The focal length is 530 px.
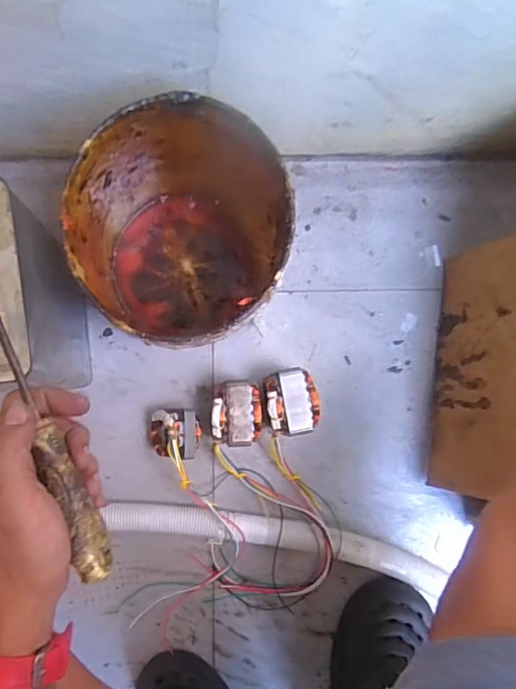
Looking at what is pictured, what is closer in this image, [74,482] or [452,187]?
[74,482]

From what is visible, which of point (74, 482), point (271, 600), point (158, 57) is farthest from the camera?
point (271, 600)

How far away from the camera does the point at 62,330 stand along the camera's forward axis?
0.520m

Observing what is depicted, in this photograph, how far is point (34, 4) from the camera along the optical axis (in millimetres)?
435

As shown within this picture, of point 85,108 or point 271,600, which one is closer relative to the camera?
point 85,108

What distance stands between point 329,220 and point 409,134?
113 millimetres

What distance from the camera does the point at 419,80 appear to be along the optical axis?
0.565 m

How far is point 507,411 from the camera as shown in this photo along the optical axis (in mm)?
585

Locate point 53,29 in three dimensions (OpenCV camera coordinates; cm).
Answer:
(-16.4, -23.7, 46.1)

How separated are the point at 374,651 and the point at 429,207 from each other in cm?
53.1

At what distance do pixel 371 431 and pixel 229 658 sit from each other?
350mm

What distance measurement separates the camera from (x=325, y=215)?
0.698 meters

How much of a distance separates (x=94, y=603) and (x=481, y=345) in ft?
1.819

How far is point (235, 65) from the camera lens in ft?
1.728

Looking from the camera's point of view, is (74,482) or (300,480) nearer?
(74,482)

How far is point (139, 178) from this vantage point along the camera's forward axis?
58.5 cm

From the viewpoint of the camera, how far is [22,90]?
529mm

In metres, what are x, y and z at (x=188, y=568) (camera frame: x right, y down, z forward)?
(-0.090, 0.295, 0.640)

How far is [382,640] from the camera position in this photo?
22.80 inches

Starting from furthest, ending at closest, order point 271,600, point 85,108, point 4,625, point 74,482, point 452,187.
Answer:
point 452,187 > point 271,600 > point 85,108 > point 74,482 > point 4,625

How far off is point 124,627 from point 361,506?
1.143 ft

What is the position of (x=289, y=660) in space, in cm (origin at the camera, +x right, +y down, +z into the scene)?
(4.5, 41.9, 63.6)

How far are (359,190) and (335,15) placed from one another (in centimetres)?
25.0
